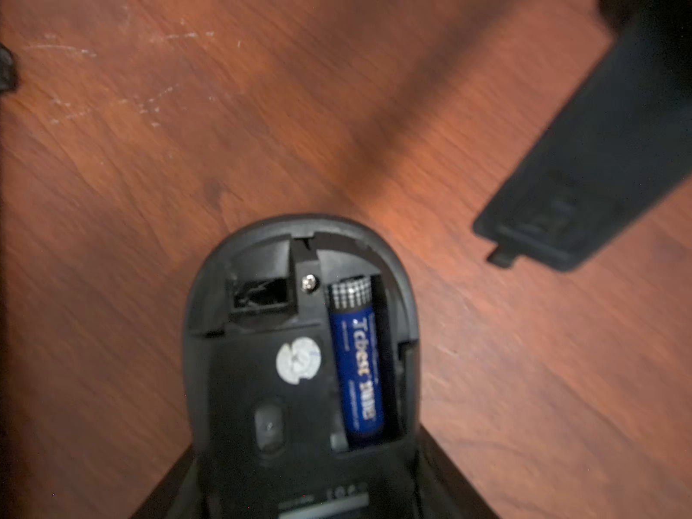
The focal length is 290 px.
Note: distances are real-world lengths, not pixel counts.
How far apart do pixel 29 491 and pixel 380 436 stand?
11.5cm

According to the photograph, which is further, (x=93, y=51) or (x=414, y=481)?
(x=93, y=51)

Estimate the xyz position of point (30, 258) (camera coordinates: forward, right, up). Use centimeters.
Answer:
(9.0, -11.1, 0.0)

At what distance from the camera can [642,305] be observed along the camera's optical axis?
118mm

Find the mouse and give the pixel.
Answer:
(287, 358)

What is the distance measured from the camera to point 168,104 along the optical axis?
0.340 feet

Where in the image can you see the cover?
(605, 158)

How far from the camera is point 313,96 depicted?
0.111 m

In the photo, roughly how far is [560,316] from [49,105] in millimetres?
202

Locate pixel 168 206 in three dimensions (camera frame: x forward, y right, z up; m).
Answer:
(0.099, -0.065, 0.018)

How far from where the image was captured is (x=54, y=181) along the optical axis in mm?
94

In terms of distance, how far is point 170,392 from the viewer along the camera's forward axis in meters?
0.091

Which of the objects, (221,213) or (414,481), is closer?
(414,481)

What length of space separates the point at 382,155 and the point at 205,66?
2.97 inches

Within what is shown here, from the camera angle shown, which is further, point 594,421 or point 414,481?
point 594,421

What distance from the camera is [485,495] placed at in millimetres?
101

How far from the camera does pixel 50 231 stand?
0.302 ft

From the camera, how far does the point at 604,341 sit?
0.374 feet

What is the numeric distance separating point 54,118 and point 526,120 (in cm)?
17.9
